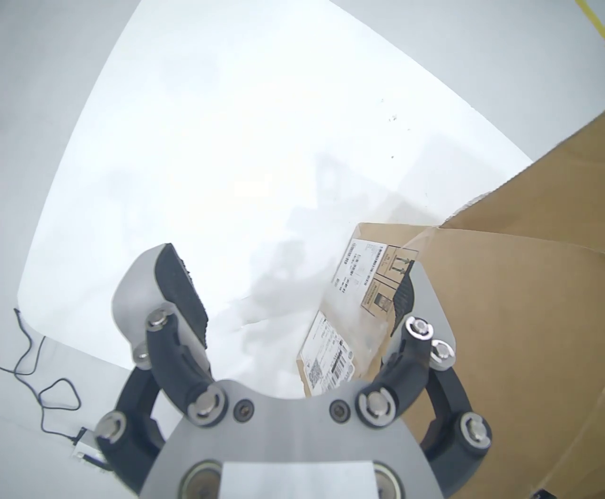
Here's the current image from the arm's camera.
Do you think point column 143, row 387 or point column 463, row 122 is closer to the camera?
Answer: Point column 143, row 387
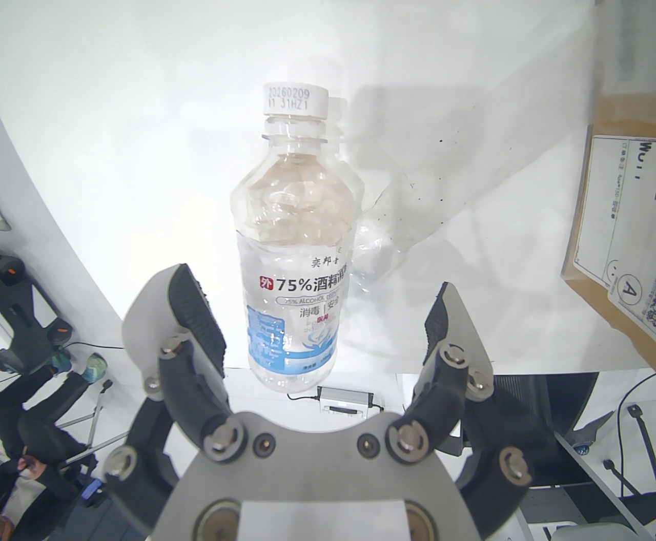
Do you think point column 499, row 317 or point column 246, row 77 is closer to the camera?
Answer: Point column 246, row 77
